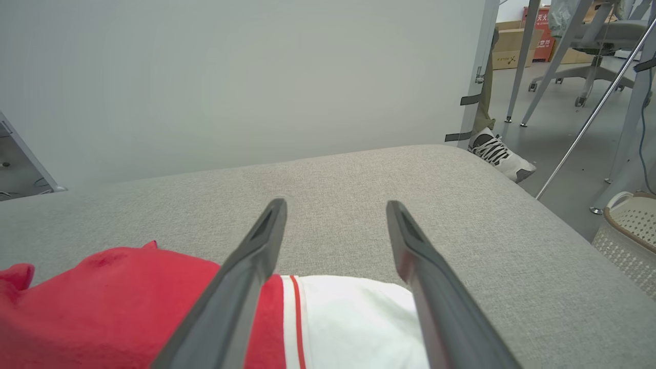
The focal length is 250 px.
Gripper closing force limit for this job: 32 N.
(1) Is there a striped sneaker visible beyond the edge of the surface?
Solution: Yes, a black and white striped sneaker can be seen there.
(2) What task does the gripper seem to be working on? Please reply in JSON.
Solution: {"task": "handling a cloth, possibly to fold or pick it up", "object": "red and white cloth"}
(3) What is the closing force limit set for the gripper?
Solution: The gripper's closing force limit is 32 N.
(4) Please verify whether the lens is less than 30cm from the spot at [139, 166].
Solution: No.
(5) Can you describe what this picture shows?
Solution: Two gripper fingers reach toward a red and white cloth lying on a grey textured surface, with a pale panel behind it and a person's shoe, a wheeled chair and cardboard boxes in the background.
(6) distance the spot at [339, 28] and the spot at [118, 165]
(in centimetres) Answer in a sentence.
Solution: The spot at [339, 28] and the spot at [118, 165] are 68.5cm apart.
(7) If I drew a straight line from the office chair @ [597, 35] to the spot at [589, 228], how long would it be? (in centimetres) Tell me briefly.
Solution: Straight-line distance, the office chair @ [597, 35] to the spot at [589, 228]: 143.7cm.
